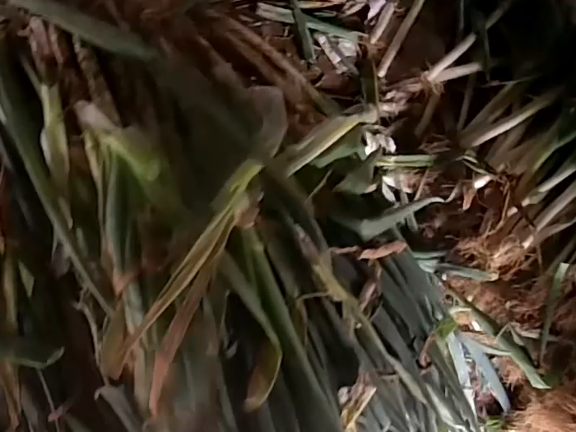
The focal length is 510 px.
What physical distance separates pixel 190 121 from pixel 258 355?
0.336 m

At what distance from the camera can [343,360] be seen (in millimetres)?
680

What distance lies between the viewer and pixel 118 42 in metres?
0.711

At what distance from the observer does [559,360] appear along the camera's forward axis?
3.297 ft

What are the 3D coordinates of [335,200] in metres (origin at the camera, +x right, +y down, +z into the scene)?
(0.071, -0.024, 0.762)

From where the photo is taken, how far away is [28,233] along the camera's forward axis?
27.57 inches

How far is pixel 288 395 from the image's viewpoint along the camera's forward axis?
61.9 centimetres

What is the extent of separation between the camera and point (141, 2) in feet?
2.572

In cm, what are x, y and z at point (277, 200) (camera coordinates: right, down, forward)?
(-1.4, -2.1, 69.4)

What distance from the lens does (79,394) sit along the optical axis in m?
0.641

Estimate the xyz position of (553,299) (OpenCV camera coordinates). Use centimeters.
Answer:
(62.5, 15.5, 105.3)

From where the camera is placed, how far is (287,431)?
0.604 meters

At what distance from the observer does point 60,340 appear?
2.138 ft
